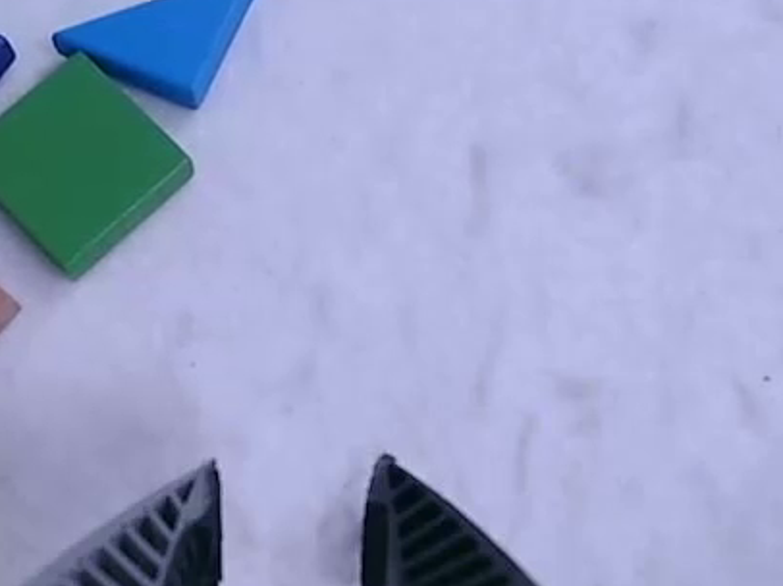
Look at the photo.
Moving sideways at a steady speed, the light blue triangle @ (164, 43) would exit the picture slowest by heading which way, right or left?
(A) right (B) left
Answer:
(A)
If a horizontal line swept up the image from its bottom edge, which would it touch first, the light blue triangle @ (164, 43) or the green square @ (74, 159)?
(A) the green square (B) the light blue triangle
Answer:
(A)
